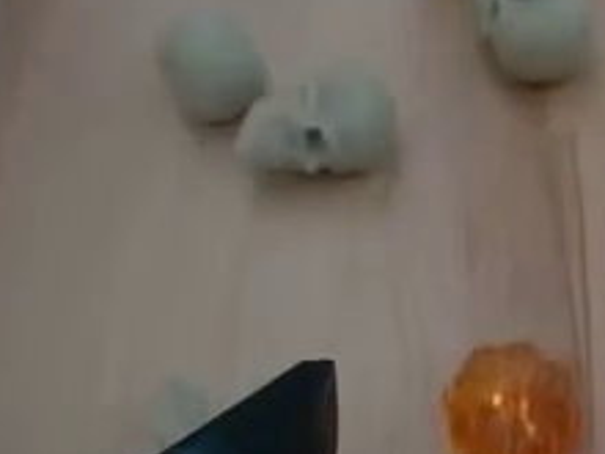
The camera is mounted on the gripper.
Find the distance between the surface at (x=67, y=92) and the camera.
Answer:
219 millimeters.
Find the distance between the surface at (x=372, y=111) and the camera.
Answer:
180 millimeters.
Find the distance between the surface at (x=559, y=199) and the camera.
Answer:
177 millimeters.
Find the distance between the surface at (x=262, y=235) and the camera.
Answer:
184 millimeters.
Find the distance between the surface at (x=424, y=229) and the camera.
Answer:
178 millimeters.
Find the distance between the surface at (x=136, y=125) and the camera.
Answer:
209 millimeters.
